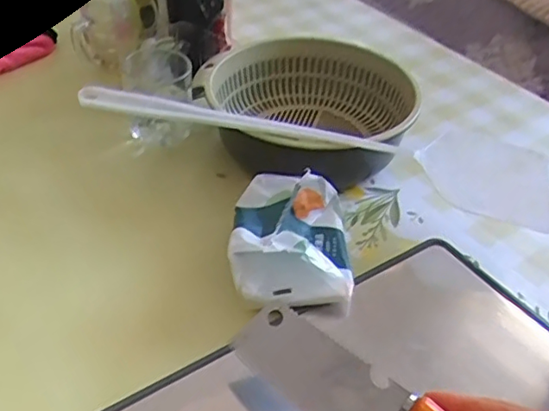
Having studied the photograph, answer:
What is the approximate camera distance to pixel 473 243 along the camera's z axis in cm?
56.7

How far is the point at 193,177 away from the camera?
62.6 cm

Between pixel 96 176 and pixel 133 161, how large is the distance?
0.140 feet

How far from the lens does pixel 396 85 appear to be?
0.649 meters

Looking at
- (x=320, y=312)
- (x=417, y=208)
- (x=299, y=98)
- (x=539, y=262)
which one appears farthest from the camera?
(x=299, y=98)

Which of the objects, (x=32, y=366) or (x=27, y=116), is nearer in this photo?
(x=32, y=366)

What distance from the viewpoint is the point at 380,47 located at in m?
0.926

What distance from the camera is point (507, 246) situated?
0.557 m

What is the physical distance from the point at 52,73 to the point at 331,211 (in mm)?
436

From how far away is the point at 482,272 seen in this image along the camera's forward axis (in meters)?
0.514

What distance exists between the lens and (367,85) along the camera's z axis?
2.272ft

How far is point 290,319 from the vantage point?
0.410 meters

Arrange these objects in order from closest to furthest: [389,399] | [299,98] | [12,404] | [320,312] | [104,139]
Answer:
[389,399], [12,404], [320,312], [104,139], [299,98]

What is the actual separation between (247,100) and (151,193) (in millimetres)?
163

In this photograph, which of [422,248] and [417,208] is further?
[417,208]

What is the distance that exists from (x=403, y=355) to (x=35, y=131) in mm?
473

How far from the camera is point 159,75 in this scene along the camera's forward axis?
27.05 inches

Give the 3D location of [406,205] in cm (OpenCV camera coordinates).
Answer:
(13.8, 0.0, 61.5)

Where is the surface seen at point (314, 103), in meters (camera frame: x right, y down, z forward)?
(0.051, -0.131, 0.751)

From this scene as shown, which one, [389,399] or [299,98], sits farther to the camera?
[299,98]

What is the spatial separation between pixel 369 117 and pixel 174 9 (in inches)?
10.19

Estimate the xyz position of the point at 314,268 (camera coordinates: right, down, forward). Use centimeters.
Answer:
(3.1, 4.9, 45.1)

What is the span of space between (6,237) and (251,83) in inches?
12.29
